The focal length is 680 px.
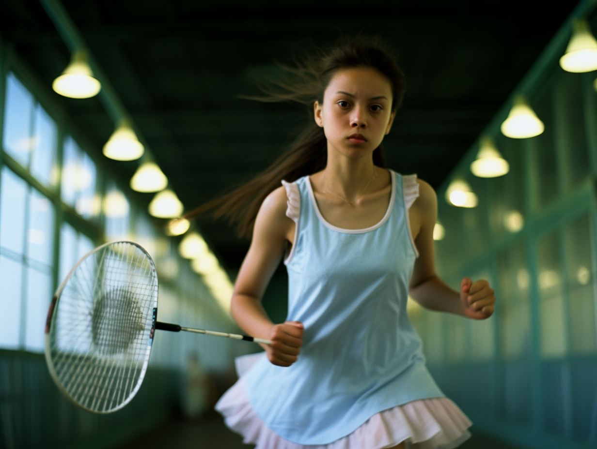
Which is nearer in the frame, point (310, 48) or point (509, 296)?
point (310, 48)

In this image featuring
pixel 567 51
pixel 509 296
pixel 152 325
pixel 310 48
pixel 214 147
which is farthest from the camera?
pixel 214 147

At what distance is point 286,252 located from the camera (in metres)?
2.03

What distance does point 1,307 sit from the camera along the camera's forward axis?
5.24 m

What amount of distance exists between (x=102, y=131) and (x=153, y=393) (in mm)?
5741

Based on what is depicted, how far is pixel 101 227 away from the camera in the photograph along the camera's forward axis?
29.8 ft

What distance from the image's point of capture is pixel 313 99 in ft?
6.88

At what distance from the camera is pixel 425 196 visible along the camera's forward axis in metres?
1.93

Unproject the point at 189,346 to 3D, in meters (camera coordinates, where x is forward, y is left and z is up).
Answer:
(18.50, 2.97, -3.32)

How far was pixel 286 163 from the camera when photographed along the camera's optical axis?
2.21 metres

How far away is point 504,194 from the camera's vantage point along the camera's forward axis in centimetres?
888

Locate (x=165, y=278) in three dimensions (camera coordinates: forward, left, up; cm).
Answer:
(1411, 275, -112)

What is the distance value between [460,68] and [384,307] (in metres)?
6.63

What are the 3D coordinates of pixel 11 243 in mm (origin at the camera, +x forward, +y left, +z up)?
(5512, 2327, -155)

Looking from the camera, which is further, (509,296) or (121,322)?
(509,296)

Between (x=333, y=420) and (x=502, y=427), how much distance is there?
797 centimetres

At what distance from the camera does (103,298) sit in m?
1.69

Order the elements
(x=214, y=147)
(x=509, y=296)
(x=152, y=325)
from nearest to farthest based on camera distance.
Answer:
(x=152, y=325), (x=509, y=296), (x=214, y=147)

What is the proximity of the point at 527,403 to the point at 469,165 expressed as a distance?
4.25m

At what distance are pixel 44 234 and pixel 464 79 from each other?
508 cm

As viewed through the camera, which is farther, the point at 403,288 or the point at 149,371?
the point at 149,371

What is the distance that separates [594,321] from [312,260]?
4.59 m

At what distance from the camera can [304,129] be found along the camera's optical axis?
224 cm
